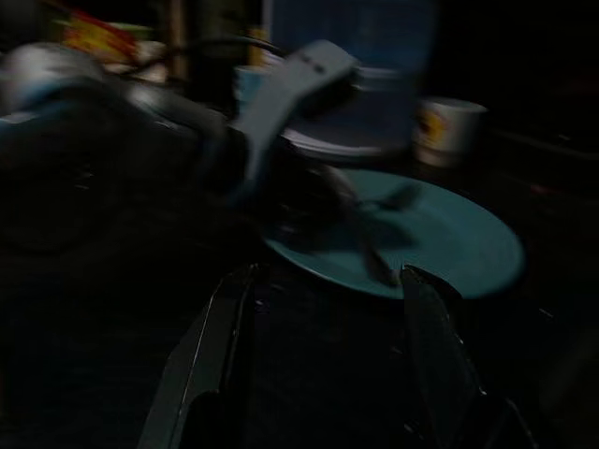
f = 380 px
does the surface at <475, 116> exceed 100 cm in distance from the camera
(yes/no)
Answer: No
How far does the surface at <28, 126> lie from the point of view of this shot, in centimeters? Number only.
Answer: 17.6
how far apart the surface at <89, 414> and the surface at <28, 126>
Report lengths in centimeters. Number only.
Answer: 13.2
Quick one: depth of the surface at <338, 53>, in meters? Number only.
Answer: 0.260
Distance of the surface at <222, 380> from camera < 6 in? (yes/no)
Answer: Yes
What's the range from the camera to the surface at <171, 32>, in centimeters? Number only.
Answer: 65.9
